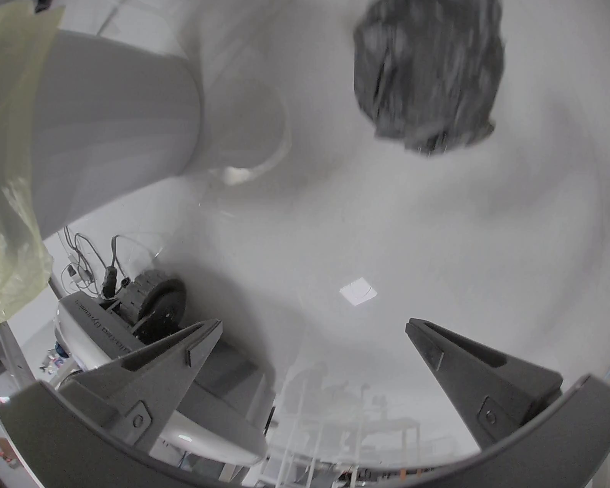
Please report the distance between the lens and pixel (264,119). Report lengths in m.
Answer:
0.192 meters.
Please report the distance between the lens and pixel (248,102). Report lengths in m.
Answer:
0.178 meters.
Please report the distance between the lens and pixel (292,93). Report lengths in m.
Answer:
0.162 meters.
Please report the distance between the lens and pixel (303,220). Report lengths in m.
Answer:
0.326 meters.
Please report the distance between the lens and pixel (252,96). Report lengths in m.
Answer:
0.172 meters.
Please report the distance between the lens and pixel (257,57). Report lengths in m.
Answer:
0.145 meters.
